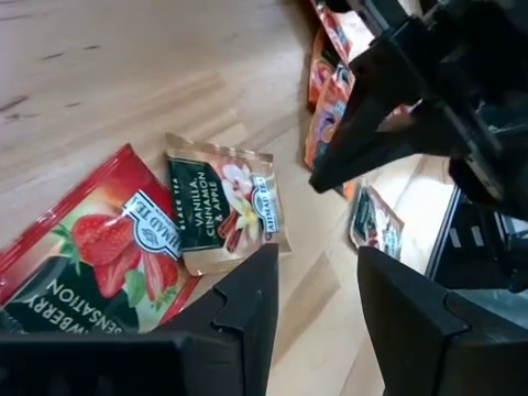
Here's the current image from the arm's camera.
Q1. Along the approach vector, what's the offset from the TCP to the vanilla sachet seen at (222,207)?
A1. roughly 71 millimeters

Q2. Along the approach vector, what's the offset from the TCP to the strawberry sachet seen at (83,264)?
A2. roughly 15 millimeters

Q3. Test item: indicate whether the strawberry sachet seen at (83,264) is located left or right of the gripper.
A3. left

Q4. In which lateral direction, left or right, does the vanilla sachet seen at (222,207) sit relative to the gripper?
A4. left

